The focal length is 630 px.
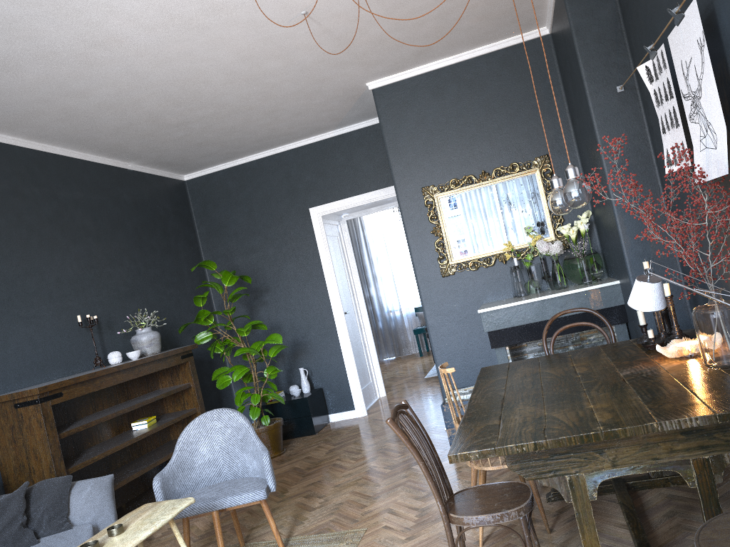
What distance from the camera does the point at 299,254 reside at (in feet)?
22.3

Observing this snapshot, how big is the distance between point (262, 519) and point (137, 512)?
1.36m

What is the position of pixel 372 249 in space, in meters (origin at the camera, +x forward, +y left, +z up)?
(11.29, -0.13, 0.61)

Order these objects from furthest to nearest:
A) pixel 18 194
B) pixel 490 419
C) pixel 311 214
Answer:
pixel 311 214, pixel 18 194, pixel 490 419

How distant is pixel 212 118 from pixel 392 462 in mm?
3170

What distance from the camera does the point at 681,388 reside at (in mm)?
2193

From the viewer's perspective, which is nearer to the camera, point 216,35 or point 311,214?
point 216,35

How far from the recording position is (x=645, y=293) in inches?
78.8

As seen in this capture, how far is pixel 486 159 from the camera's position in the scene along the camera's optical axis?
516cm

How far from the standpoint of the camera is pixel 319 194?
6.72 meters

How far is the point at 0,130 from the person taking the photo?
4524 millimetres

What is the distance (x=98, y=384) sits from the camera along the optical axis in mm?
4397

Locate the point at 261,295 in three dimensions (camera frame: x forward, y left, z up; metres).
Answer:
(6.93, 1.14, -0.14)

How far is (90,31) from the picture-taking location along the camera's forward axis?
3423 mm

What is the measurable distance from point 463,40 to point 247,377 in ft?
11.5

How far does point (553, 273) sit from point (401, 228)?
255 inches

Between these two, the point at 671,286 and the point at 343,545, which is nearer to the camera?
the point at 343,545

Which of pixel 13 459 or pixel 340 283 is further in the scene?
pixel 340 283

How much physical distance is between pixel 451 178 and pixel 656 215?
70.8 inches

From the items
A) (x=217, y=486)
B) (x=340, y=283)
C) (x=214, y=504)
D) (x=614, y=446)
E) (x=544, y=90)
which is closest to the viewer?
(x=614, y=446)

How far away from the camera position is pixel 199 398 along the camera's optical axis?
18.3 ft

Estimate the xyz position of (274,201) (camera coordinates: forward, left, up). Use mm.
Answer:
(6842, 984, 885)

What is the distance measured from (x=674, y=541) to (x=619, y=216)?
6.53 ft
